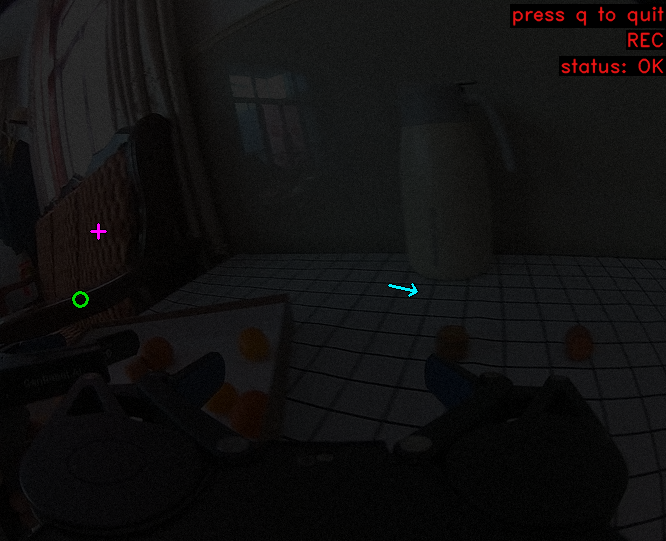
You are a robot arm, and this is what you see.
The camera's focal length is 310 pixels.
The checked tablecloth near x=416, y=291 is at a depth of 16 inches.
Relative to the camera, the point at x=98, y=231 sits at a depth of 27 inches.
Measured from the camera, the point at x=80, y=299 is 17 inches away.
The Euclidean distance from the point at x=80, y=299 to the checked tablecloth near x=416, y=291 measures 22 inches.
